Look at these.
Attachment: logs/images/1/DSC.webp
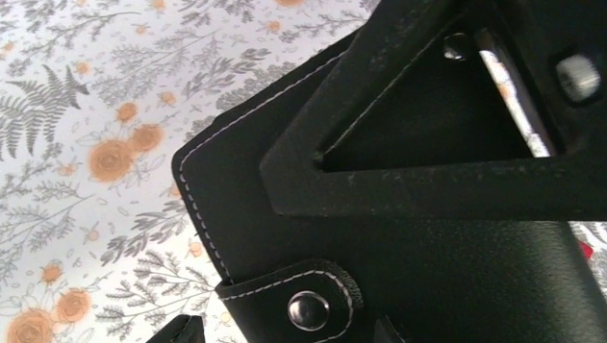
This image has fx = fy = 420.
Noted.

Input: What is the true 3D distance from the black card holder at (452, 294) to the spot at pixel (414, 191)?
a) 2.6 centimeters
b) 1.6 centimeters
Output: a)
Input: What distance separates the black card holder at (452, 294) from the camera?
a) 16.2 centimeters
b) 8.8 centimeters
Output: b)
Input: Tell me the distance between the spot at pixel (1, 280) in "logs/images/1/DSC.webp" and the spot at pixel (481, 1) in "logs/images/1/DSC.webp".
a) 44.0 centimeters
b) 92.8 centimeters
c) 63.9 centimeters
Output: a)
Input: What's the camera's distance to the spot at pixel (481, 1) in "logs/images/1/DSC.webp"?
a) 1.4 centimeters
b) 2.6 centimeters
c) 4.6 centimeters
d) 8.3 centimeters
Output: d)
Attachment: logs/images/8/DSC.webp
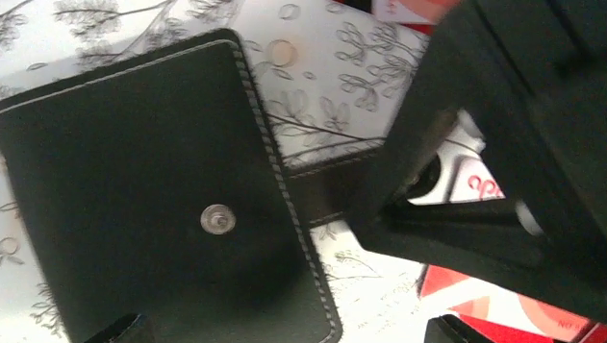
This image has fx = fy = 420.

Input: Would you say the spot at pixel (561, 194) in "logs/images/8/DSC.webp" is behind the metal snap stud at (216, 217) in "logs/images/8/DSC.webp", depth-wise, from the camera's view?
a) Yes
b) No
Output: b)
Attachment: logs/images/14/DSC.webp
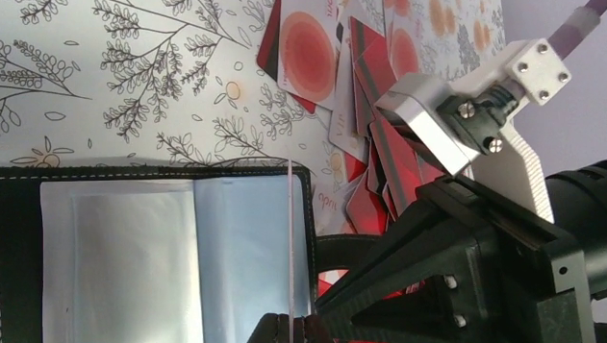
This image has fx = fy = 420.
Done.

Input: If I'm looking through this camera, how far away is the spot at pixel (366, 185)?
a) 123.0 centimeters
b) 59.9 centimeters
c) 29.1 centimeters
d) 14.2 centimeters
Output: c)
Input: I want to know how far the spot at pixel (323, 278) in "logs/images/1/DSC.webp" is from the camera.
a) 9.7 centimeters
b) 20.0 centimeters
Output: a)
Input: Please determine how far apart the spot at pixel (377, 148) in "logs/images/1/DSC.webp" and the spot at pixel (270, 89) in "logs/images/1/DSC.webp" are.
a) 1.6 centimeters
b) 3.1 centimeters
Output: b)
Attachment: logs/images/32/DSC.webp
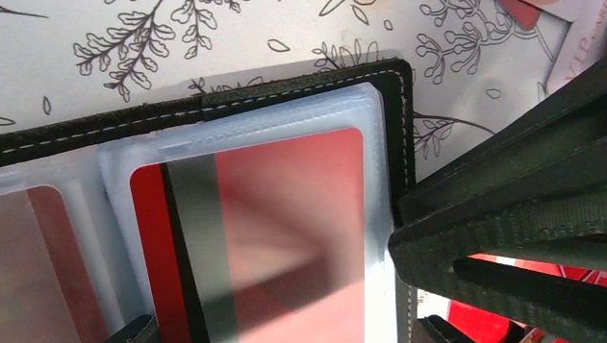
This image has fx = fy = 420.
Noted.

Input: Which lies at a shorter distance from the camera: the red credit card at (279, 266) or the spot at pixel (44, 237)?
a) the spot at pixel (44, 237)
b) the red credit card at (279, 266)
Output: a)
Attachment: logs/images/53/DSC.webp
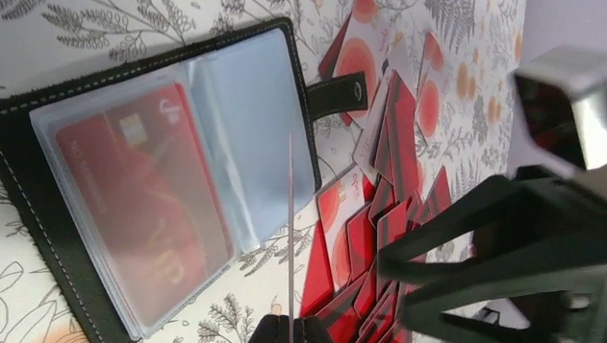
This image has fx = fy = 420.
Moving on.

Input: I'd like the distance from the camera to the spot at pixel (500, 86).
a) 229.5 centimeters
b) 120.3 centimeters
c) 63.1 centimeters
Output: c)
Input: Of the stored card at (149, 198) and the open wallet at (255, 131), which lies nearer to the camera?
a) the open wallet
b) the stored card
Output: b)
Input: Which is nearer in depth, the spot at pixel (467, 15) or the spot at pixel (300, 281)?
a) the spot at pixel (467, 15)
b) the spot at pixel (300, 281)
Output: b)
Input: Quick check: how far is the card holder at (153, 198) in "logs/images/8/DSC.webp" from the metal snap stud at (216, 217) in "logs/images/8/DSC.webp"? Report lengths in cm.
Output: 1.9 centimeters
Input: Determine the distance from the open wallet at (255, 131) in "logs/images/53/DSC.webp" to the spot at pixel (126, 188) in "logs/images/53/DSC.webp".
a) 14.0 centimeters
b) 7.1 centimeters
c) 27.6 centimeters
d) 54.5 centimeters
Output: b)
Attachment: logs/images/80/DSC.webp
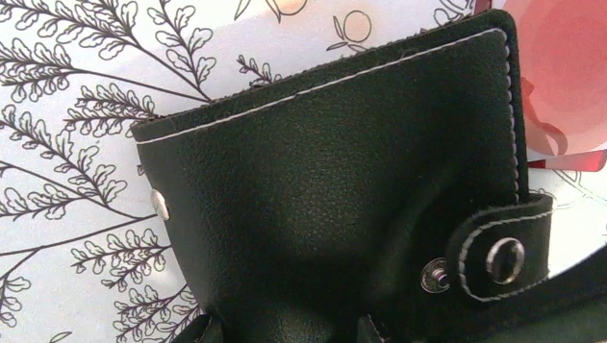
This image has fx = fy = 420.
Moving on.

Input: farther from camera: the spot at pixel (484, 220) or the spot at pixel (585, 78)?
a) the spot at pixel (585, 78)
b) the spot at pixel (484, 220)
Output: a)
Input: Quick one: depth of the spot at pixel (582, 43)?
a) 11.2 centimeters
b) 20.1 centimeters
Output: a)
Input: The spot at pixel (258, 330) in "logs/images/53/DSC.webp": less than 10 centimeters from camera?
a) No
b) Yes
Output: b)
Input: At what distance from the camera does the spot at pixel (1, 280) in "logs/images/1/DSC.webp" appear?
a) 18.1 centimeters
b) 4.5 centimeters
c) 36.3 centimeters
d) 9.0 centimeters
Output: c)
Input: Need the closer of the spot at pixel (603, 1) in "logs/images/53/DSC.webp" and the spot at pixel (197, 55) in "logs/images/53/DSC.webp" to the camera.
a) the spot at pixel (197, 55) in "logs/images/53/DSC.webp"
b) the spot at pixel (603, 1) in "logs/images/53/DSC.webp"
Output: a)
